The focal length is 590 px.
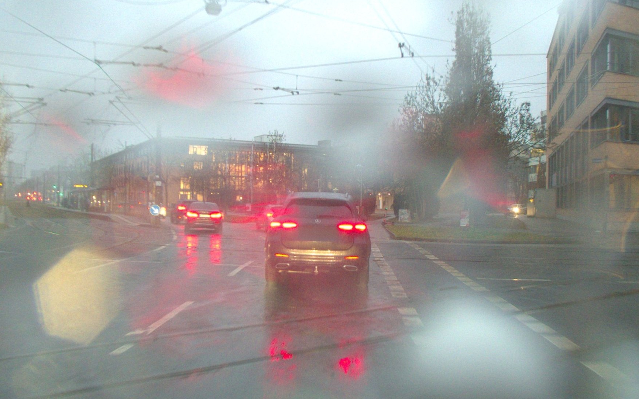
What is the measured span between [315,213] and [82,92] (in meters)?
17.8

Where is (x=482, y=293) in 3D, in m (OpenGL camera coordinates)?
(2.65, -1.46, -9.59)

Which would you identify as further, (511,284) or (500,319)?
(511,284)

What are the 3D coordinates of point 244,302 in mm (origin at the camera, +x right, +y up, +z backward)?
(-1182, -1547, -9324)

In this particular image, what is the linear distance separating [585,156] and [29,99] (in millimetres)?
35309

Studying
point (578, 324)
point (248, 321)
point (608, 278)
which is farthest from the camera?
point (608, 278)

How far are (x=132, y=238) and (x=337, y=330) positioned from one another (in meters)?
27.4

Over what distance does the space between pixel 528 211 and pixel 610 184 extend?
32521 millimetres

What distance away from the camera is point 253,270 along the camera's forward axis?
950 centimetres

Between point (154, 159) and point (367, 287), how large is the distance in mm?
27618

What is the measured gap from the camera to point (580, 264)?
47.3 feet

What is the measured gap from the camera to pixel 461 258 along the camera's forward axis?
52.6 feet

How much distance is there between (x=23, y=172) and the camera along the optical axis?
27.6 meters

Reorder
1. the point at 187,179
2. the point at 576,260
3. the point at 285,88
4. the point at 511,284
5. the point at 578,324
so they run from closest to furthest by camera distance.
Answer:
the point at 578,324 < the point at 511,284 < the point at 576,260 < the point at 285,88 < the point at 187,179

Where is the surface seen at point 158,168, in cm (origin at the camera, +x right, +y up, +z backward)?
(-951, 172, -3489)

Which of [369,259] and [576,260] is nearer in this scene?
[369,259]

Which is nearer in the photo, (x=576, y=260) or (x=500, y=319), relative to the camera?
(x=500, y=319)

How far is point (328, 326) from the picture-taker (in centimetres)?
938

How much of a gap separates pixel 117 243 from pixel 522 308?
29.5m

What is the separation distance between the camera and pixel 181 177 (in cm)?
3520

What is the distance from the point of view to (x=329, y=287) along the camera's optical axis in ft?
31.3

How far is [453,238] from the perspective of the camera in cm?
2663

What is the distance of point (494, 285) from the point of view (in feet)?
35.3
